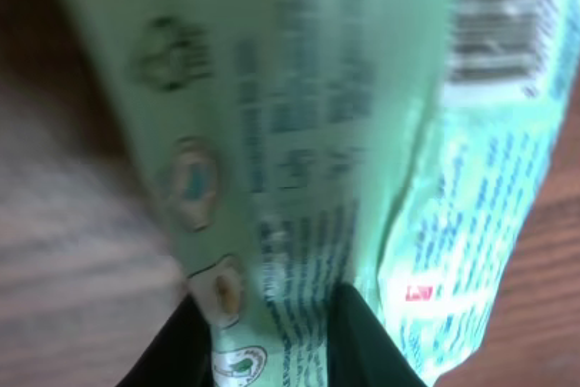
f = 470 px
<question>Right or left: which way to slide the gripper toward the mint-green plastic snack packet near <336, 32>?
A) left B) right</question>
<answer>B</answer>
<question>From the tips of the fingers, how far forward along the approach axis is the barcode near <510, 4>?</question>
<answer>0.5 inches</answer>
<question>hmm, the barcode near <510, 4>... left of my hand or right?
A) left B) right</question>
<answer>B</answer>
